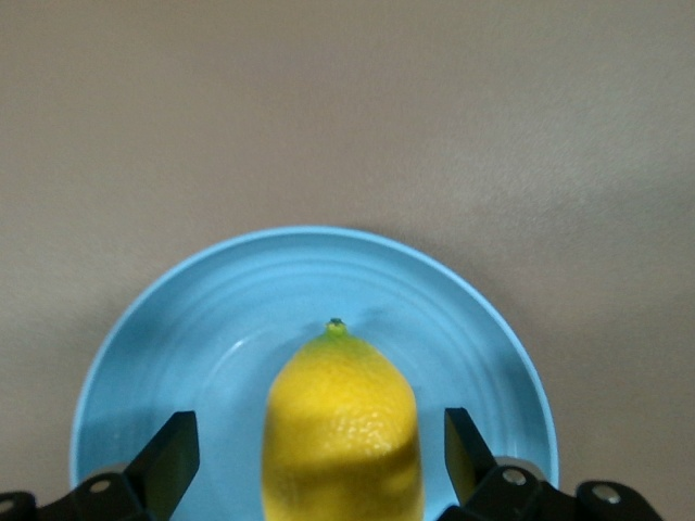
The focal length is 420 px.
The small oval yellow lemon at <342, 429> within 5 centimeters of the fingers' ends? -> Yes.
